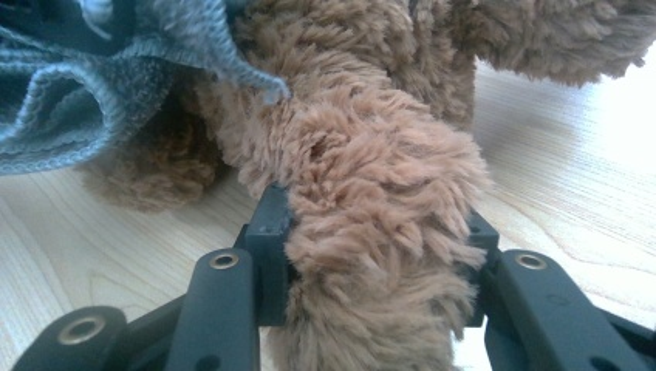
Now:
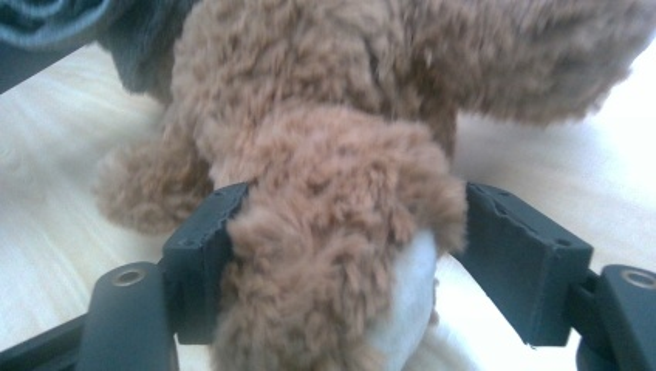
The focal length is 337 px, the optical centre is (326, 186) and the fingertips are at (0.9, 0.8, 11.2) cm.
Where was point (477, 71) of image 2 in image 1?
[530, 13]
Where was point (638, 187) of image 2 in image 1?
out of view
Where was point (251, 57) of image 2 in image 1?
out of view
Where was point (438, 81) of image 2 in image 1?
[479, 27]
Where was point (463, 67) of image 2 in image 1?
[513, 8]
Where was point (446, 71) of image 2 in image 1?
[492, 14]
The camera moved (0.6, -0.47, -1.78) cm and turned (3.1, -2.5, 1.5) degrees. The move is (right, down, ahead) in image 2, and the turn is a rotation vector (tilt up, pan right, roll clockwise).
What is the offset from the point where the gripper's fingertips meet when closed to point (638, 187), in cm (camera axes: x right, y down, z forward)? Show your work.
In image 1: out of view, so can't triangulate
Depth by eye: about 15.8 cm
Right of the camera: about 14.8 cm
Down from the camera: about 0.1 cm
Offset = (right, down, depth) - fingertips = (14.8, 0.1, 15.8) - (0.9, 0.8, 11.2) = (13.9, -0.7, 4.6) cm
If I closed now, would that point be between the fingertips? no
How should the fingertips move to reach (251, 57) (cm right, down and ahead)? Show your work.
In image 1: out of view, so can't triangulate
Depth by eye: about 10.2 cm
Right of the camera = (x - centre x) * depth / focal length = (251 - 326) * 10.2 / 337 = -2.3 cm
Down from the camera = (y - centre y) * depth / focal length = (57 - 186) * 10.2 / 337 = -3.9 cm
Offset = (right, down, depth) - fingertips = (-2.3, -3.9, 10.2) - (0.9, 0.8, 11.2) = (-3.2, -4.7, -1.0) cm
If I closed now, would that point be between the fingertips? no
